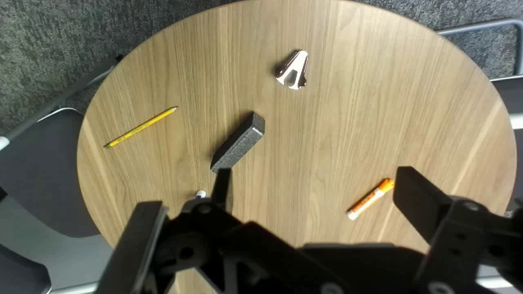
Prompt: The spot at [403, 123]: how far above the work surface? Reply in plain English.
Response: It's 0 mm up.

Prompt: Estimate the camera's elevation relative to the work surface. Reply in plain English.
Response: It's 471 mm up.

